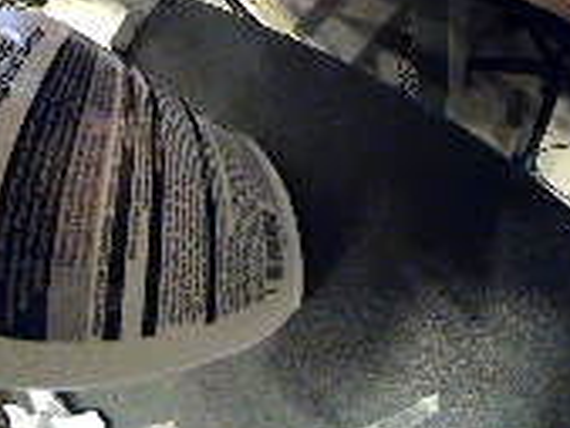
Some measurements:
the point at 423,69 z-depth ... 39.9 centimeters
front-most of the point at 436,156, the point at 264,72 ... The point at 436,156
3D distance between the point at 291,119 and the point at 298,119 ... 0.4 centimeters
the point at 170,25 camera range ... 25.7 centimeters
